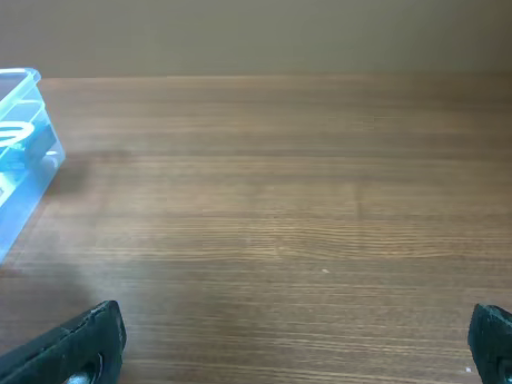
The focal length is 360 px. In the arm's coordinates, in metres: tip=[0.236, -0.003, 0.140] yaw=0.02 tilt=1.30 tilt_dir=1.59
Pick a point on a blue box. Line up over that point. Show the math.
Blue box: pixel (9, 151)
Where the gripper would land: below the picture
Offset right in the picture ≈ -0.262 m
Offset up in the picture ≈ 0.207 m
Picture right, in the arm's axes = (cos(yaw), sin(yaw)) = (cos(0.02), sin(0.02)) = (1.000, 0.020)
Picture up, in the arm's axes = (-sin(yaw), cos(yaw)) = (-0.020, 1.000)
Move = offset right * picture right + offset up * picture up = -0.262 * (1.000, 0.020) + 0.207 * (-0.020, 1.000) = (-0.266, 0.202) m
Goal = tip + move = (0.236, -0.003) + (-0.266, 0.202) = (-0.030, 0.199) m
Distance to move = sqrt((-0.266)^2 + 0.202^2) = 0.334 m
Lined up before the move (within 0.02 m)? 0.334 >= 0.02, so no
